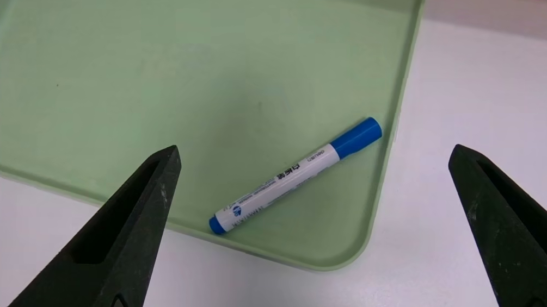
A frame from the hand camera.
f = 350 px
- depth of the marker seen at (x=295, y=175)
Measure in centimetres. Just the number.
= 25.7
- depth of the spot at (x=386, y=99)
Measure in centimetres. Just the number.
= 28.2
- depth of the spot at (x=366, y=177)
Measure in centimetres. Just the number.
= 26.6
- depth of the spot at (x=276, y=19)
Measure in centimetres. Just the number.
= 31.5
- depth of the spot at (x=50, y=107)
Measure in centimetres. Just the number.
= 31.8
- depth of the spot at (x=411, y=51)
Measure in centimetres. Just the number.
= 28.5
